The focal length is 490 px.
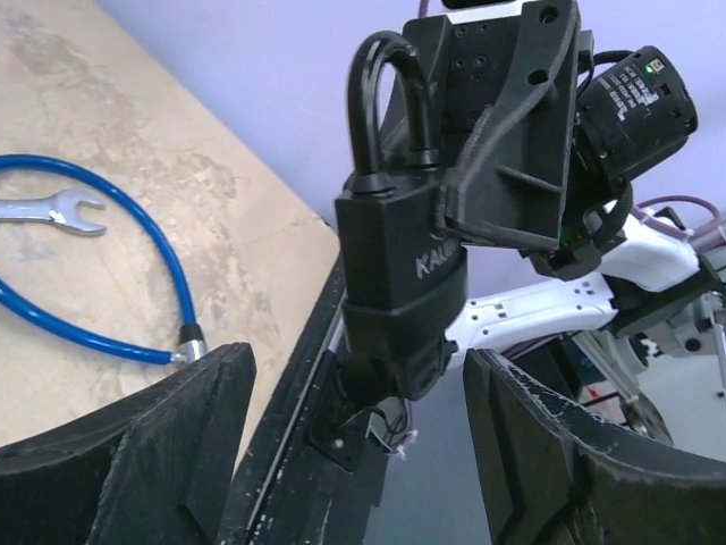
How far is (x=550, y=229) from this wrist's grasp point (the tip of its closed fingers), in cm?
10.0

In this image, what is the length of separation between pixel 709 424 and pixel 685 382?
0.906 ft

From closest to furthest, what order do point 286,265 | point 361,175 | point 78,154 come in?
point 361,175 < point 78,154 < point 286,265

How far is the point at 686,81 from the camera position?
582mm

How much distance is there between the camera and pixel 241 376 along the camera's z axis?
0.444 ft

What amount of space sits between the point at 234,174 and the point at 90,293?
0.284 metres

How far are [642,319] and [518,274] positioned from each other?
29.6cm

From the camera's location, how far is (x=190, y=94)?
0.684 metres

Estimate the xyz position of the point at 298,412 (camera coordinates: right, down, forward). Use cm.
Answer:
(-6.7, 14.8, 51.7)

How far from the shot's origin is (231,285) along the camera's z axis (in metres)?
0.551

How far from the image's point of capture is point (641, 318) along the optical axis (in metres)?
0.494

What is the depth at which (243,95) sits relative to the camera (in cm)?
71.8

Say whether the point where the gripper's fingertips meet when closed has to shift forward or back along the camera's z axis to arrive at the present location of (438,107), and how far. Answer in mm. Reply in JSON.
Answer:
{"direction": "forward", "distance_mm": 60}

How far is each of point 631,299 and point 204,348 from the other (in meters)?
0.425

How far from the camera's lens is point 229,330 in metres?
0.515

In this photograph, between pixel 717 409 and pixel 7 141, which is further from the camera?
pixel 717 409

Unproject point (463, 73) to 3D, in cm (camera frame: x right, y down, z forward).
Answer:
(4.5, -8.9, 21.5)

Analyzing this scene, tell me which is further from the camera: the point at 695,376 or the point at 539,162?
the point at 695,376

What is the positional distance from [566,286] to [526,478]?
466 millimetres

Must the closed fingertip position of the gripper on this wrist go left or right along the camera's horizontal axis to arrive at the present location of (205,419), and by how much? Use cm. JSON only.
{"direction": "left", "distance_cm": 3.3}

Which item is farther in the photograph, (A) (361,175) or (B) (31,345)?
(B) (31,345)

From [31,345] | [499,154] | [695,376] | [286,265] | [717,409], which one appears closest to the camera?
[499,154]

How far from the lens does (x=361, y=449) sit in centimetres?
54.1

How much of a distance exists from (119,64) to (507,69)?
0.573 meters

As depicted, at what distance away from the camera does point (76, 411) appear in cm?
37.1

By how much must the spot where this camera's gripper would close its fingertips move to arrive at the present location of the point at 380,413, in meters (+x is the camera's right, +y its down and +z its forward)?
(0.023, 0.140, 0.422)

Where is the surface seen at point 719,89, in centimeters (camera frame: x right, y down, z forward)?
(44.2, -22.7, 58.0)
